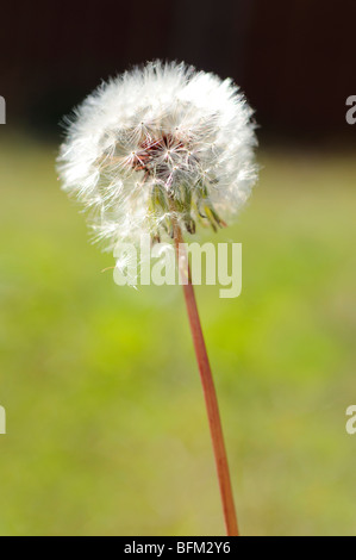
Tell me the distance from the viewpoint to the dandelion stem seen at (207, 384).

Roughly 0.224 m from the viewpoint.

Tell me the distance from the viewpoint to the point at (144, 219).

Roughly 0.247 m from the viewpoint.

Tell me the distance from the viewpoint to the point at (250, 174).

Roughly 0.263 m from the viewpoint.

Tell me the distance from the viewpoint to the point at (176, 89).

Roughly 0.259 m from the viewpoint.

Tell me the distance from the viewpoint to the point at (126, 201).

Roughly 0.252 m from the viewpoint.

